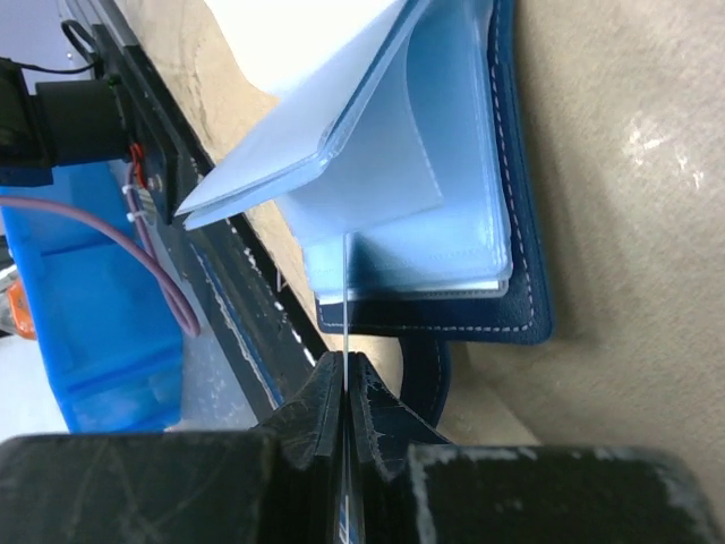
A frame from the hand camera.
point (276, 67) distance from viewpoint (inches) = 7
point (411, 177) depth (from camera) (inches) = 5
Euclidean distance point (274, 218) to point (670, 260) (inches) = 7
